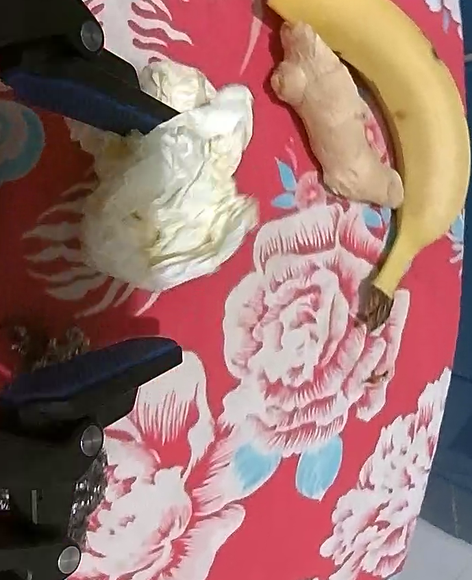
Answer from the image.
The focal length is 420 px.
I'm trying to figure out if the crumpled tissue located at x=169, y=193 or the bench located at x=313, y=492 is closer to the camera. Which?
the crumpled tissue
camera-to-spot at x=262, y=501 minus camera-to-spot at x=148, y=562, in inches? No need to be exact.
~1 inch
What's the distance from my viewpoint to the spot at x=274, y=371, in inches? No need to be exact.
~7 inches
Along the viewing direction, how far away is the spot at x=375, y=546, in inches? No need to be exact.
~10 inches
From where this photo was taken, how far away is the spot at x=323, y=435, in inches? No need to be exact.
~8 inches
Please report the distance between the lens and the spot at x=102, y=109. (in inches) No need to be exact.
~3 inches
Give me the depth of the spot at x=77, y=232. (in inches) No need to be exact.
~5 inches
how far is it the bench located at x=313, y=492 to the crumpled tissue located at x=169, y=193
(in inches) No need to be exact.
~7 inches
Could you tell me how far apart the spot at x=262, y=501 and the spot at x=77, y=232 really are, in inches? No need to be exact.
~6 inches
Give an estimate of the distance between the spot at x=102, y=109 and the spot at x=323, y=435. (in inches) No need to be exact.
~7 inches
